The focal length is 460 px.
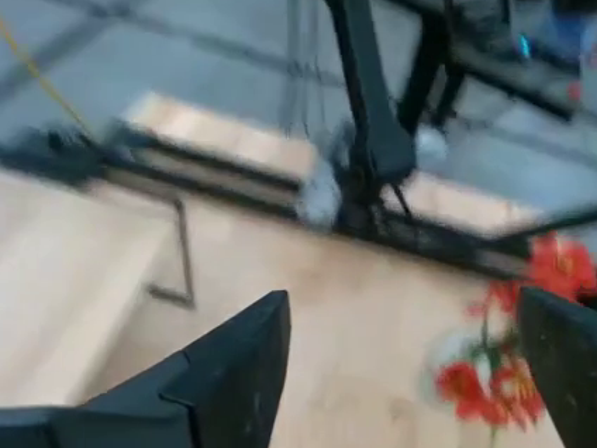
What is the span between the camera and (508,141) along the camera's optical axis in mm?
2299

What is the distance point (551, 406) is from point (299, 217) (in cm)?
56.4

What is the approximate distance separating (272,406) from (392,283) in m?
0.536

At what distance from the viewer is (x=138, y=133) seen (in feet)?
2.329

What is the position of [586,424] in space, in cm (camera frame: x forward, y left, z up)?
(7.4, -5.0, -3.5)

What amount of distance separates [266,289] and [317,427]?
0.585 feet

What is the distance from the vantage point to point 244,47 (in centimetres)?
252.1

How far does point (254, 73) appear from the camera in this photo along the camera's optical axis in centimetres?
237.9

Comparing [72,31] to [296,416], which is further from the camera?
[72,31]

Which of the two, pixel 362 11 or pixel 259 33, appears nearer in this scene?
pixel 362 11

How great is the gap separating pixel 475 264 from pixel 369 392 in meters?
0.247

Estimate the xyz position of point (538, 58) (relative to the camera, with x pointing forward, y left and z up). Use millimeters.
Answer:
(957, -538, 373)

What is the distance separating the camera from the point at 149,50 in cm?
238.3

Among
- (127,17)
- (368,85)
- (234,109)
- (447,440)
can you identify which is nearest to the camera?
(447,440)

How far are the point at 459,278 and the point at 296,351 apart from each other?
26.0 cm

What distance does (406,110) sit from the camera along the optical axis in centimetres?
112.8

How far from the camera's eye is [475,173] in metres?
2.089

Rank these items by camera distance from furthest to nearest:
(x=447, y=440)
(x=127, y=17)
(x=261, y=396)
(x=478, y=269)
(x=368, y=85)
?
(x=127, y=17) > (x=478, y=269) > (x=368, y=85) > (x=447, y=440) > (x=261, y=396)

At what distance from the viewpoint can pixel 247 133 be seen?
773mm

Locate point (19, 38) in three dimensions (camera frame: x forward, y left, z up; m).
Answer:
(2.305, 1.295, 0.868)

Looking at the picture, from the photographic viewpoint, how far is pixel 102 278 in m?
0.402

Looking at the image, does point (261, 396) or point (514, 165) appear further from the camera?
point (514, 165)

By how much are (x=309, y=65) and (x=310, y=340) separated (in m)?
2.201
